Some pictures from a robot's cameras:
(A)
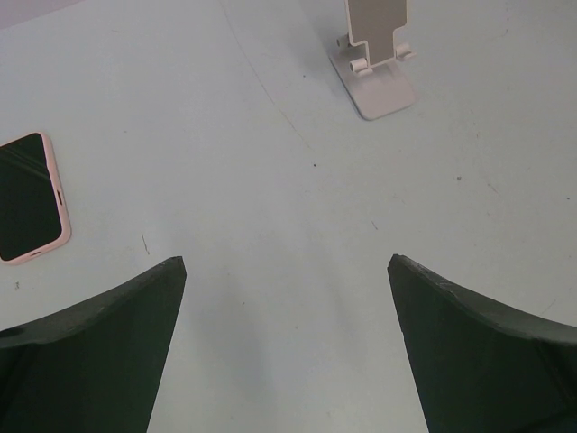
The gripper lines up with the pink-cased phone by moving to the left.
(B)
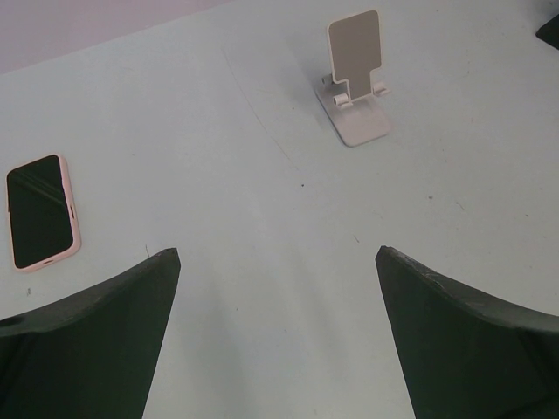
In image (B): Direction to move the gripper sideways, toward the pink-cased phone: left.
